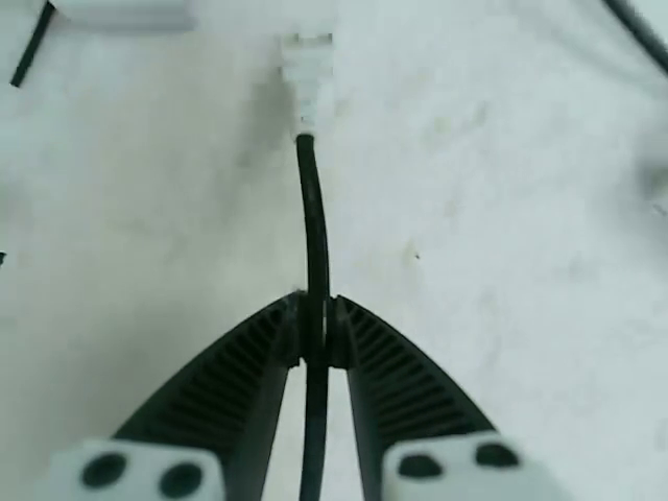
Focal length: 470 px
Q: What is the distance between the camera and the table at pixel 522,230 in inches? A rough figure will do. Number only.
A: 7
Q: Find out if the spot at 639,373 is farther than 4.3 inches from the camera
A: yes
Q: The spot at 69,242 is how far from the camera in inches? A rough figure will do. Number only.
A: 7
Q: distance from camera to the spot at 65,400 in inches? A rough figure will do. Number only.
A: 7
